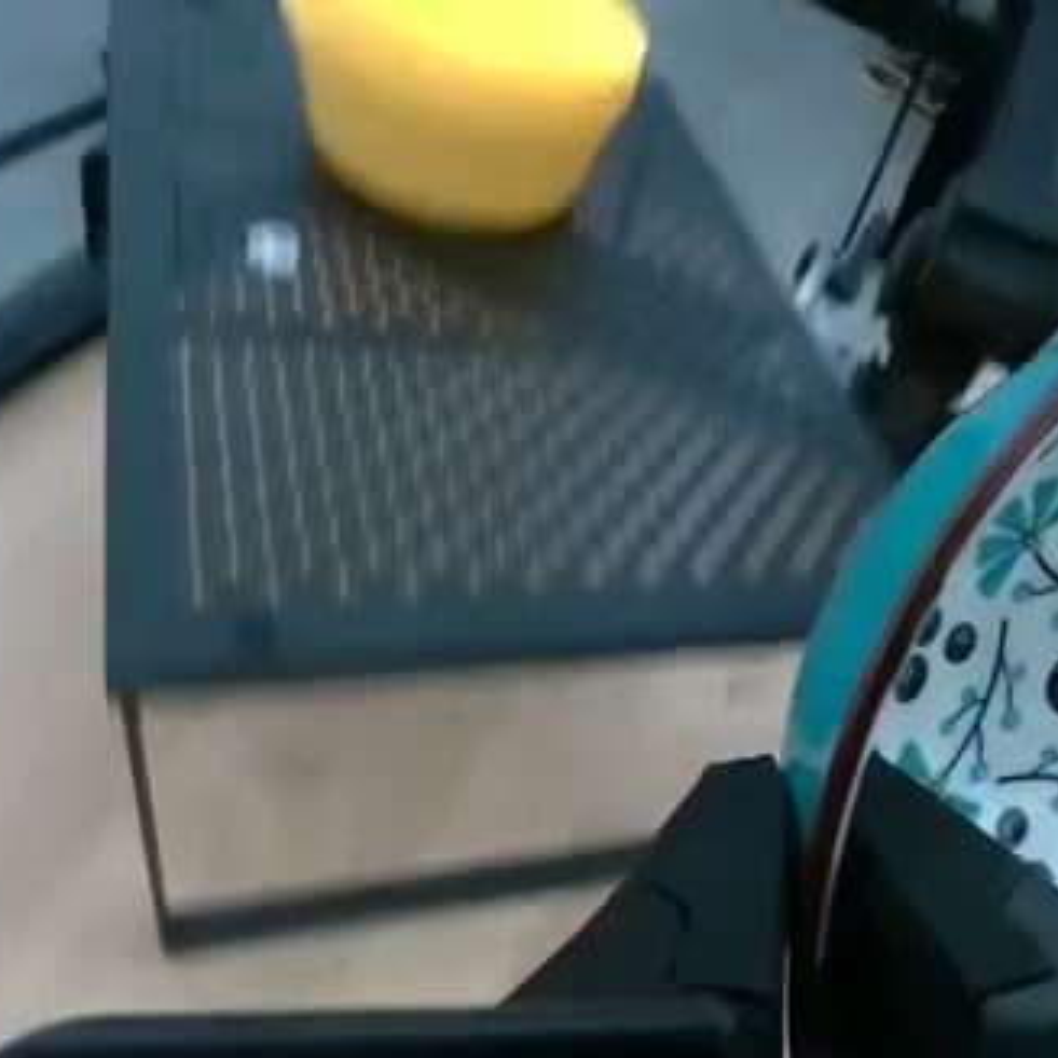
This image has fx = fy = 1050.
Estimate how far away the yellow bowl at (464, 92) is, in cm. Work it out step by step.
Physical size ~ 10.3 cm
Opposite edges: (308, 114), (622, 114)
Size in pixels = 622 - 308 = 314 px
Distance = focal length * physical size / size in pixels = 1050 * 10.3 / 314 = 34.4 cm
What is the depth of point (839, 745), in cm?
8.3
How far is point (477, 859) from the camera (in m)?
0.38
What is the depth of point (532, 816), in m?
0.40
